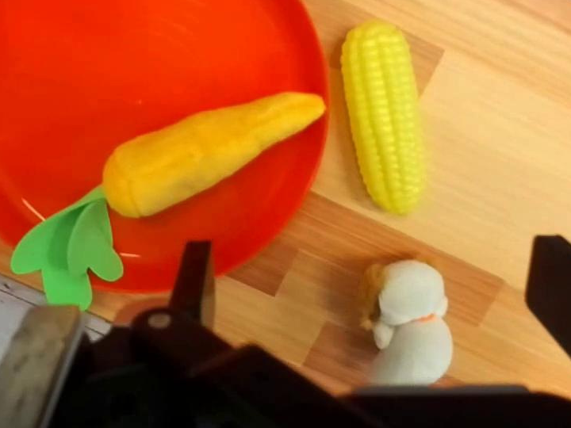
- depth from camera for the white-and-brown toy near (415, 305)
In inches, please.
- around 11.1 inches
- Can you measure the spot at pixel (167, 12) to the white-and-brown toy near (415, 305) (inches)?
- around 7.2 inches
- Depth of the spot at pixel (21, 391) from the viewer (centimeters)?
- around 9.3 centimeters
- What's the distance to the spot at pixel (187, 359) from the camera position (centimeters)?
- around 10.0 centimeters
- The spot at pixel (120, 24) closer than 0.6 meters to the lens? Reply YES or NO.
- YES
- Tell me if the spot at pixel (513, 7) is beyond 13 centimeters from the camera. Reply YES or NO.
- YES
